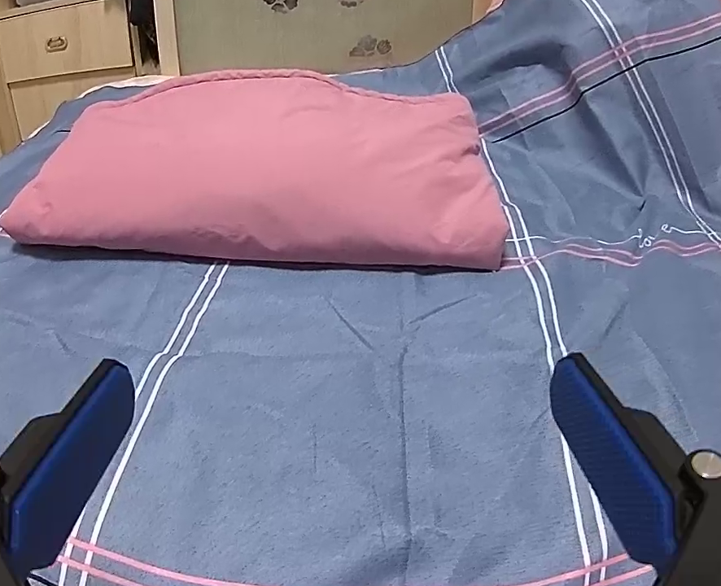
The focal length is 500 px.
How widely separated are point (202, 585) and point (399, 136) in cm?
45.7

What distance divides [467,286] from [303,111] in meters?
0.261

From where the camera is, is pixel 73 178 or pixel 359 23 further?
pixel 359 23

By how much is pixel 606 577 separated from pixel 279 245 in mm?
390

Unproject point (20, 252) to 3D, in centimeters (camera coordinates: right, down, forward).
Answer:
(-38.4, -3.2, 47.4)

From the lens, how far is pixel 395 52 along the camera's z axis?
3.671 ft

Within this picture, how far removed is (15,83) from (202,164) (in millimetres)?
1154

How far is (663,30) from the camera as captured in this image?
0.561 metres

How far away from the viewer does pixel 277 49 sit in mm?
1093

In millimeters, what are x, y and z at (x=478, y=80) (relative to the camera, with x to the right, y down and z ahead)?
(209, -361, 796)

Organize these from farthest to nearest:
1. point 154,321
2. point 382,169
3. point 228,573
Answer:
1. point 382,169
2. point 154,321
3. point 228,573

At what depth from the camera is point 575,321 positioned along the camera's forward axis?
419 millimetres

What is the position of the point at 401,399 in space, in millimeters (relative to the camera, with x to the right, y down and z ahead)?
(30, 79, 367)

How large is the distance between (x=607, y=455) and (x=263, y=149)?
45.3cm

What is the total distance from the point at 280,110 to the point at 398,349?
299 mm

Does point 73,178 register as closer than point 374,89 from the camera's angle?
Yes

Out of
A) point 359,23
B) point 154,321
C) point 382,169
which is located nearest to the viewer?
point 154,321

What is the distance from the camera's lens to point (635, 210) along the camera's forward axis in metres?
0.588

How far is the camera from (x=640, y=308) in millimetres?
430

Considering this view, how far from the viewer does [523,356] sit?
15.61 inches

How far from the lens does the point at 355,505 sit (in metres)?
0.296

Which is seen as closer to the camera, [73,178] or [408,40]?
[73,178]

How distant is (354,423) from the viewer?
34.8 cm
